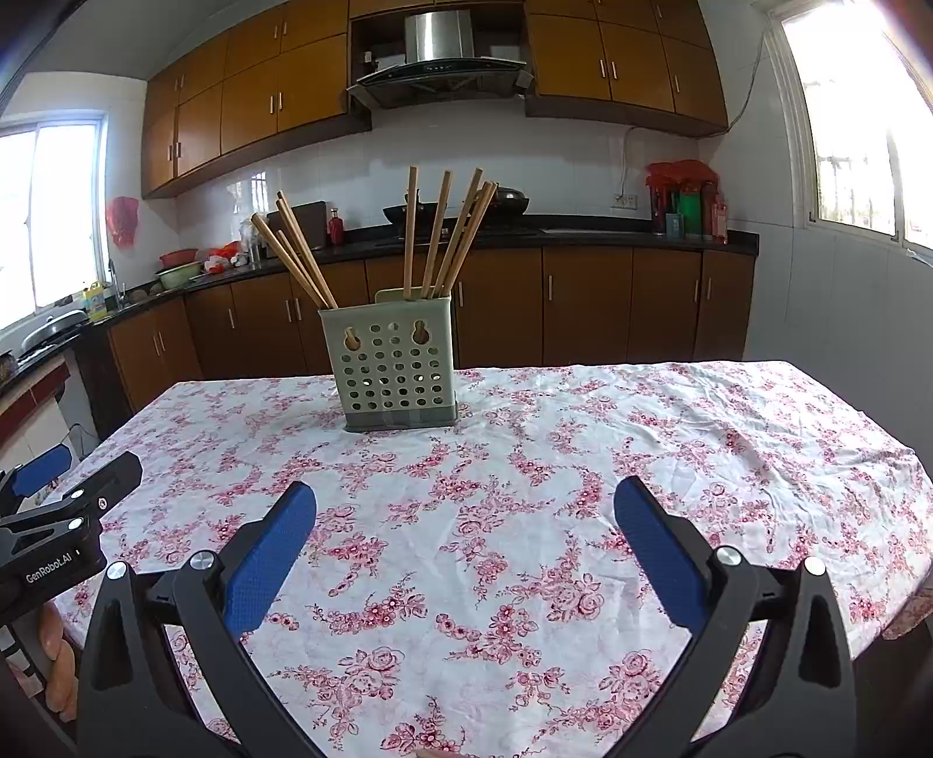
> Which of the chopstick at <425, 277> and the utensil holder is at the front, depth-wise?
The chopstick
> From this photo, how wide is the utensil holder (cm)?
Approx. 12.7 cm
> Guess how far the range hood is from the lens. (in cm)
Approx. 119.8 cm
